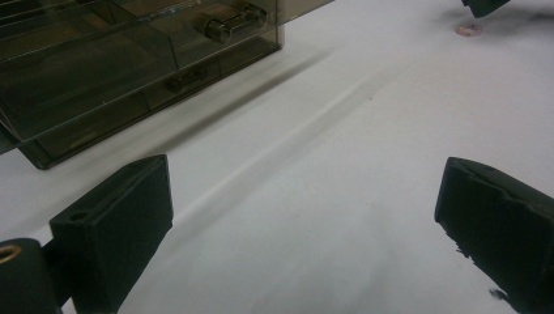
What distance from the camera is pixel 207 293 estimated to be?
5.36 inches

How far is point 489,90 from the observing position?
24.2 cm

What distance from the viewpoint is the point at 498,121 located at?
0.22 m

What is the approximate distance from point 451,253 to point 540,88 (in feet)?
0.65

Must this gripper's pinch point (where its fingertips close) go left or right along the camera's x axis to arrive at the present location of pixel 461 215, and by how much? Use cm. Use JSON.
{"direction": "right", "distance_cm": 4.1}

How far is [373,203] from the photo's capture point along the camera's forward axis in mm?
169

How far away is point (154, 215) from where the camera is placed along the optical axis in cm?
8.3

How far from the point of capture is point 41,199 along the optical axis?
176 millimetres

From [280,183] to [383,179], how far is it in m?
0.07

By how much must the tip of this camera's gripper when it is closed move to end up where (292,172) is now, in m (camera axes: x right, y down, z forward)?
(0.000, 0.002, 0.073)

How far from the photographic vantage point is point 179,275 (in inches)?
5.59

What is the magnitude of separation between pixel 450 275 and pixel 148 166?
147 mm

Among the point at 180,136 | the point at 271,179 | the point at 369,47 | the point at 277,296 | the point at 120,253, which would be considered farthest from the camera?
the point at 369,47

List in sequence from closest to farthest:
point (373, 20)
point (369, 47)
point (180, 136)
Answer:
point (180, 136) → point (369, 47) → point (373, 20)

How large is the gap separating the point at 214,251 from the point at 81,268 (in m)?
0.09

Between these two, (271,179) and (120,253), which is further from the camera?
(271,179)

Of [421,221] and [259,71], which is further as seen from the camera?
[259,71]

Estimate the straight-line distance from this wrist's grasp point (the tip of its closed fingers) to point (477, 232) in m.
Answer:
0.06

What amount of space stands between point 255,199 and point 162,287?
0.07 m

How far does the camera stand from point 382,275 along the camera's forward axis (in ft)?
0.46

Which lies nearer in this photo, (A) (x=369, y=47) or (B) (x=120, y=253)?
(B) (x=120, y=253)

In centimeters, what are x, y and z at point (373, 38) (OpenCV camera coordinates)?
(10.6, -13.1, 31.3)

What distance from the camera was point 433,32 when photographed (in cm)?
32.0

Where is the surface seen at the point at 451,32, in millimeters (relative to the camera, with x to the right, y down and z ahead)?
(198, -142, 319)

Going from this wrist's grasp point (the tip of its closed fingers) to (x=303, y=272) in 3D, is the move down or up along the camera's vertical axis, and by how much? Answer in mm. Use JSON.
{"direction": "down", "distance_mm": 50}

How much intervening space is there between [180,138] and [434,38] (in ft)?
0.95

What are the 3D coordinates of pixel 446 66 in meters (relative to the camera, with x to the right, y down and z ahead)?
(0.163, -0.088, 0.271)
